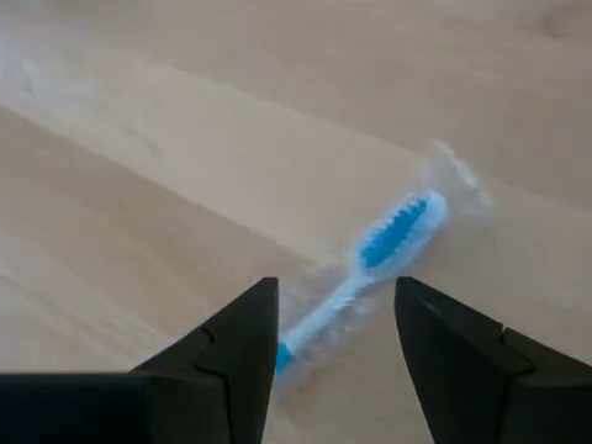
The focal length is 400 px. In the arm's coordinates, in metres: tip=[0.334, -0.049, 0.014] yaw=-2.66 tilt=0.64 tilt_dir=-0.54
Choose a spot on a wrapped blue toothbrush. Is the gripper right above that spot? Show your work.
Wrapped blue toothbrush: pixel (376, 267)
Spot straight below the gripper: (353, 292)
Gap right in the image ≈ 0.009 m
Gap up in the image ≈ 0.008 m
Image right, in the arm's axes = (cos(yaw), sin(yaw)) = (cos(-2.66), sin(-2.66)) = (-0.886, -0.463)
Image up, in the arm's axes = (-sin(yaw), cos(yaw)) = (0.463, -0.886)
Move = gap right * image right + gap up * image up = 0.009 * (-0.886, -0.463) + 0.008 * (0.463, -0.886) = (-0.004, -0.011) m
New position = tip + move = (0.334, -0.049) + (-0.004, -0.011) = (0.330, -0.060) m
Length of the move = sqrt((-0.004)^2 + (-0.011)^2) = 0.012 m
Lined up (within 0.02 m)? 0.012 < 0.02, so yes
